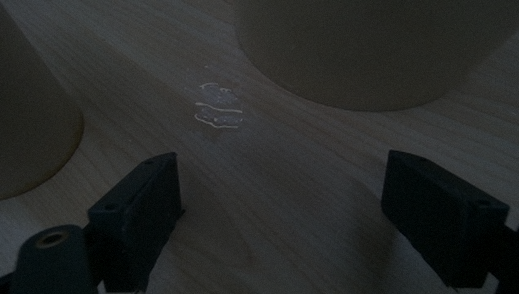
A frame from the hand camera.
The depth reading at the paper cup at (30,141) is 0.09 m.
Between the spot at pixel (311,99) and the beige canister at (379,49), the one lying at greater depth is the spot at pixel (311,99).
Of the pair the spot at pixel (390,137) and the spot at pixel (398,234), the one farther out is the spot at pixel (390,137).
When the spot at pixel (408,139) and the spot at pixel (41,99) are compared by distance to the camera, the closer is the spot at pixel (41,99).
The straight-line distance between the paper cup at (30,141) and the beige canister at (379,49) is 0.13 m.
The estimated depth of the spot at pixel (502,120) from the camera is 0.12 m.
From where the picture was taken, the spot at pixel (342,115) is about 0.12 m away.
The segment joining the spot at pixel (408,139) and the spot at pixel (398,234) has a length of 0.04 m.
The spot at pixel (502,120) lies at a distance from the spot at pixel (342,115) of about 0.07 m.
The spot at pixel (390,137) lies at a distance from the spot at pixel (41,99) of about 0.14 m.
